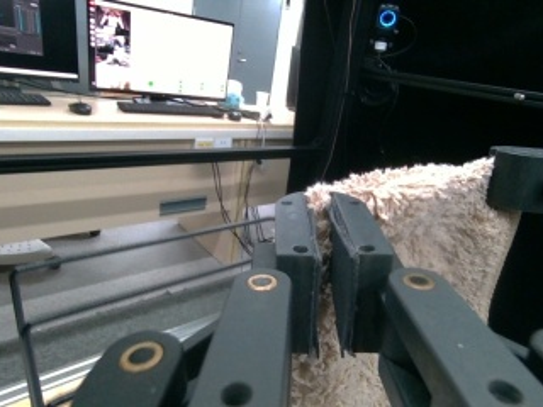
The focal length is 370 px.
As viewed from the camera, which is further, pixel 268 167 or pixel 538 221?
pixel 268 167

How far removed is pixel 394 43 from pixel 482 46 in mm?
319

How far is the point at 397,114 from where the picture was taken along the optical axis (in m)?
1.406

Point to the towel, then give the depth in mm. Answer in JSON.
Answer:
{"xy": [419, 211], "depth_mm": 154}

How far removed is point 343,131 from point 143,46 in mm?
903

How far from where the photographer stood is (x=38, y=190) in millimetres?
1232

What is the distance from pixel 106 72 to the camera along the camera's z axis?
1.503 m

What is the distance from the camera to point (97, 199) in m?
1.360

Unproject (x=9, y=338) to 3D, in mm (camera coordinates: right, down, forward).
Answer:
(-897, 462, 1268)

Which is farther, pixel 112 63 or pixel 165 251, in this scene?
pixel 165 251

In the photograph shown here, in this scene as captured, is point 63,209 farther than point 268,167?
No

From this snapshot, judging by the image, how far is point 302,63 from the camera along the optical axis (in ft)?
4.327

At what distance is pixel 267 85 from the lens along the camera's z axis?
410.7cm

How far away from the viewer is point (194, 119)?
1531mm

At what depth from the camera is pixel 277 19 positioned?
388.7cm

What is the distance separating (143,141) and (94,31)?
50.4 cm

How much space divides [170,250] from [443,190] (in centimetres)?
191.8

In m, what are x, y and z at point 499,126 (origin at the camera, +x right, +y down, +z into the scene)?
(0.696, -0.235, 1.102)
